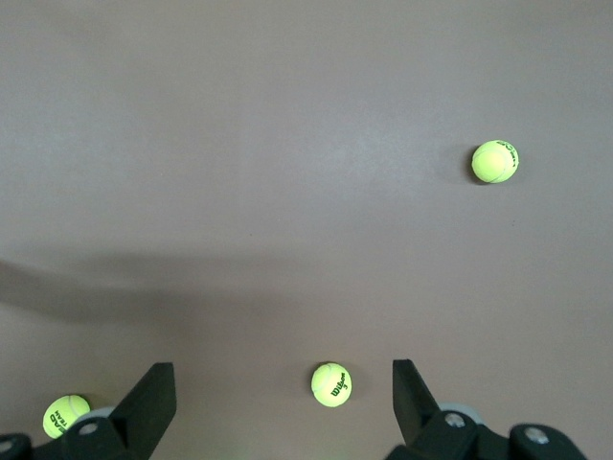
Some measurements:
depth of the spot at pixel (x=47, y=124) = 625 millimetres
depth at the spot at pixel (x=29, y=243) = 646 millimetres
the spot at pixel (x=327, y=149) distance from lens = 623 millimetres
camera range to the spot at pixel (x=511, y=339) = 654 millimetres
